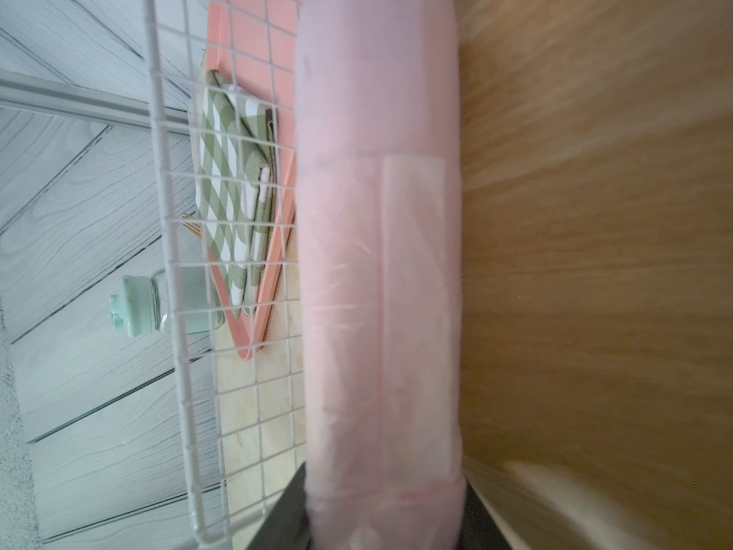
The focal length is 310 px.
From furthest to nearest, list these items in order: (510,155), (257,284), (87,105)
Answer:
(87,105) → (257,284) → (510,155)

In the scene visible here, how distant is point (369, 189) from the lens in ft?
0.213

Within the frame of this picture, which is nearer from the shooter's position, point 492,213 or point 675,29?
point 675,29

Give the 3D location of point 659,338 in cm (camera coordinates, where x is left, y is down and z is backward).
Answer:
(-5.7, 1.1, -5.6)

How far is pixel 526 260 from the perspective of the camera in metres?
0.076

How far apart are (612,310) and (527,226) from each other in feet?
0.083

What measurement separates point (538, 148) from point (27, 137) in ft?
2.071

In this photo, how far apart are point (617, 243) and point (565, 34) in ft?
0.139

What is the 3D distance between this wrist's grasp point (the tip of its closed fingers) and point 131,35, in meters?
0.524

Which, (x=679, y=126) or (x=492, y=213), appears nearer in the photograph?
(x=679, y=126)

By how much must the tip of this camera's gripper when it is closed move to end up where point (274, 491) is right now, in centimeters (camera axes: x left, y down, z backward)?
(9.7, 14.8, -21.2)

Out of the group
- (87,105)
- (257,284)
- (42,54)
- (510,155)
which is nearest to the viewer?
(510,155)

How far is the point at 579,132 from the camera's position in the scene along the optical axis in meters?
0.064

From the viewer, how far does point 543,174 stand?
0.071m

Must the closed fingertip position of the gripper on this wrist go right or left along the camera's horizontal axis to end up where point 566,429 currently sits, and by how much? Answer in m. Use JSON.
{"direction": "right", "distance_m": 0.043}

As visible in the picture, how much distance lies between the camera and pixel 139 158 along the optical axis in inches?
19.85

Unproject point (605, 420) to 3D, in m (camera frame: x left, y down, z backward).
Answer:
(-0.053, 0.030, -0.064)

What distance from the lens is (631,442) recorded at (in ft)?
0.199

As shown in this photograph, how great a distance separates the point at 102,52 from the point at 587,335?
0.579 m

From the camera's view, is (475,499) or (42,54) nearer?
(475,499)

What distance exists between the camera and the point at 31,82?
437 millimetres

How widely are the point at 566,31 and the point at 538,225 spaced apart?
3.7 cm

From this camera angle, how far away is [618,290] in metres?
0.061

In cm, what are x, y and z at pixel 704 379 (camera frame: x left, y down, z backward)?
(-6.1, 1.7, -5.1)

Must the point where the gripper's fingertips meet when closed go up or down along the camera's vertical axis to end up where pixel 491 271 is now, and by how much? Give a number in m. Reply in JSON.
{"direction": "up", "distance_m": 0.056}

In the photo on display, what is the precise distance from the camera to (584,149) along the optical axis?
6.4 cm

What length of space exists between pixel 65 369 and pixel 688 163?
24.80 inches
